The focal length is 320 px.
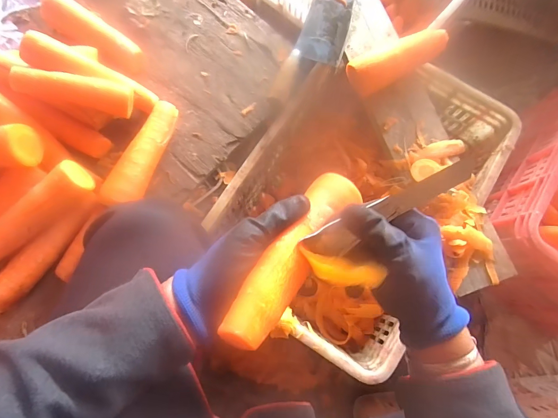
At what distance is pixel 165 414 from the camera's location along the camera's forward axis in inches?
11.81

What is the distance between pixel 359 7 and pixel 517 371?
83.4 cm

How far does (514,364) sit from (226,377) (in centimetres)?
65.3

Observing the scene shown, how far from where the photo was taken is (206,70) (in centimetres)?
54.2

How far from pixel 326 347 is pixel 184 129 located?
15.89 inches

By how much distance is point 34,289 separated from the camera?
0.447 metres

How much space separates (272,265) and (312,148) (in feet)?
1.307

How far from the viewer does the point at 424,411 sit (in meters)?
0.280

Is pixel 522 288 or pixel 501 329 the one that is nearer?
pixel 522 288

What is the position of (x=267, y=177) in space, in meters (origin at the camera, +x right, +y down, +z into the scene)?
(-0.023, -0.062, 0.623)

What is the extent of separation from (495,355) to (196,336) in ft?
2.484

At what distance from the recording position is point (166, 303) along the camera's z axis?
26.1 centimetres

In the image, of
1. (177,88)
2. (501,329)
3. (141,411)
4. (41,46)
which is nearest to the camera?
(141,411)

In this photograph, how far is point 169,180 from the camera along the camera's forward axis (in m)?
0.499

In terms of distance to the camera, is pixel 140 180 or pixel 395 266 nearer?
pixel 395 266

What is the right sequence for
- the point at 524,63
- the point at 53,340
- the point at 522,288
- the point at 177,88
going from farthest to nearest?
the point at 524,63 > the point at 522,288 > the point at 177,88 > the point at 53,340

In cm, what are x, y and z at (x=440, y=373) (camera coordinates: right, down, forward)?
(13.6, 13.9, 26.8)

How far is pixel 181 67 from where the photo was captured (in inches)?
21.23

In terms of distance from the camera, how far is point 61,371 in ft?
0.759

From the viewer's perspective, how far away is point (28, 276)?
0.430 m

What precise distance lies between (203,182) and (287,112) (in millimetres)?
186

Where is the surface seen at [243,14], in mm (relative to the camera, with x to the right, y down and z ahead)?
(-64, -350, 572)
